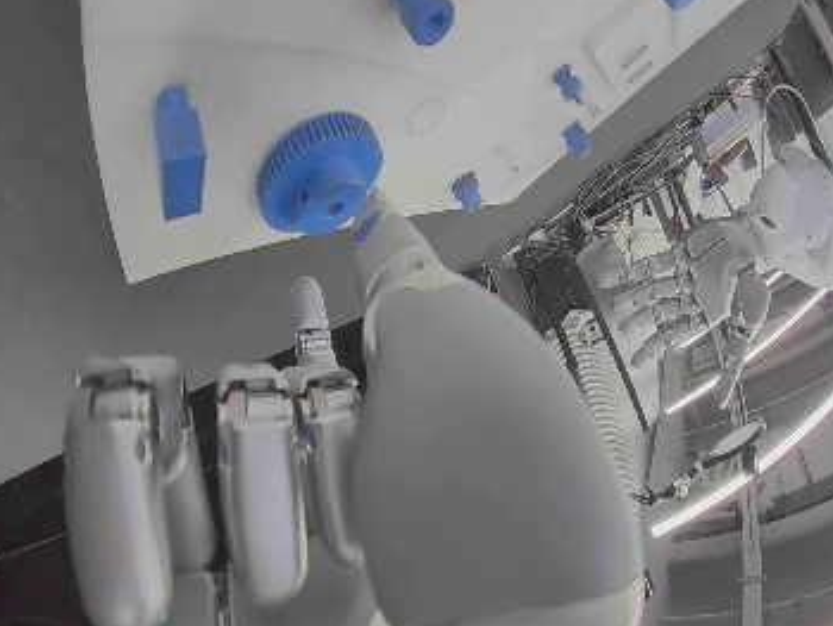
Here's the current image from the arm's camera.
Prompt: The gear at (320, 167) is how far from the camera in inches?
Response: 4.9

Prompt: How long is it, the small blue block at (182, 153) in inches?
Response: 1.3

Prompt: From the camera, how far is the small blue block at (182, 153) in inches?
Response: 2.7

